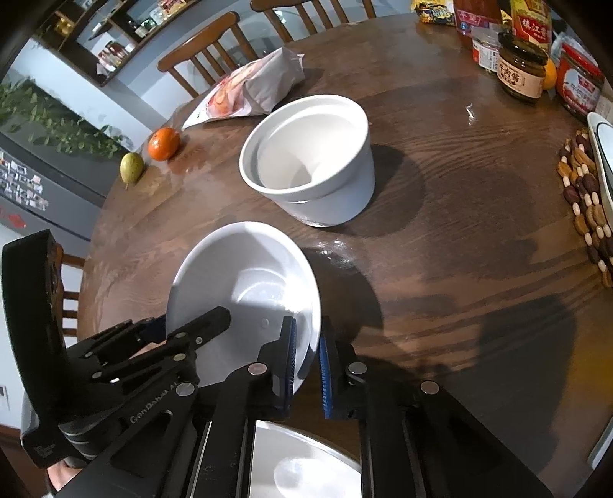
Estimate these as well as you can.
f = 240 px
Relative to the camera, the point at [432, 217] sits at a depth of 144 mm.
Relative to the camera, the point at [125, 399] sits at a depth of 64 mm.
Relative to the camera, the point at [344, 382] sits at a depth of 76 mm.
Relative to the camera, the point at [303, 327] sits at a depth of 140 mm.
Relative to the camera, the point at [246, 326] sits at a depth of 171 mm.
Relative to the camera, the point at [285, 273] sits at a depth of 165 mm.
